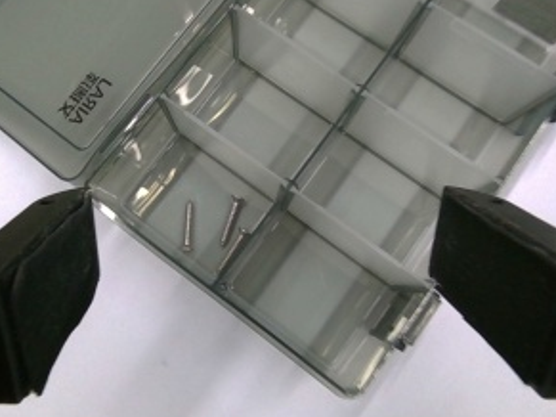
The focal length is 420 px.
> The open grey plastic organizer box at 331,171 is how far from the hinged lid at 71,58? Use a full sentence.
The actual distance between the hinged lid at 71,58 and the open grey plastic organizer box at 331,171 is close to 136 millimeters.
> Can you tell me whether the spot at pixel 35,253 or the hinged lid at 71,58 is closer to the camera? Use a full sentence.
Comparing how far the spot at pixel 35,253 and the hinged lid at 71,58 are from the camera, the nearer is the spot at pixel 35,253.
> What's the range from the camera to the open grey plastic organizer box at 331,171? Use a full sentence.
The open grey plastic organizer box at 331,171 lies at roughly 203 millimeters from the camera.
